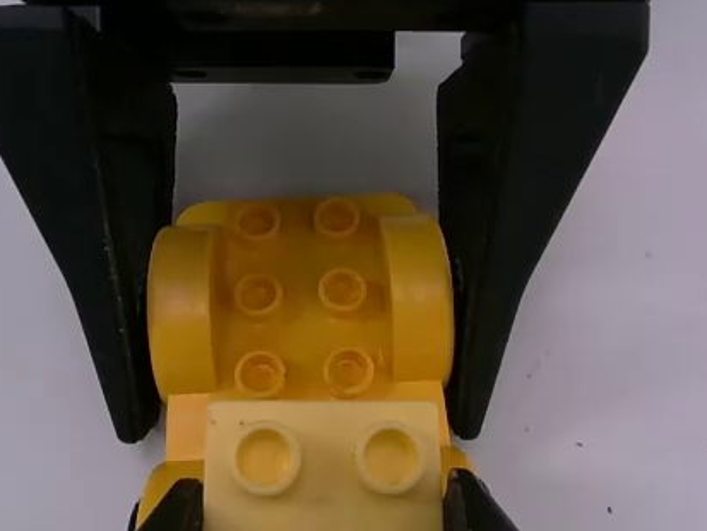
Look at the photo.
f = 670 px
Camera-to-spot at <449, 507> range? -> 8.7 cm
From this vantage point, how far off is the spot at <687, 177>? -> 17.5 cm
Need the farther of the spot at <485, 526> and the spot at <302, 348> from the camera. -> the spot at <302, 348>
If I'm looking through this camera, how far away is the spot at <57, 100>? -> 9.4 cm
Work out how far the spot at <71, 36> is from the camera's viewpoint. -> 9.0 cm
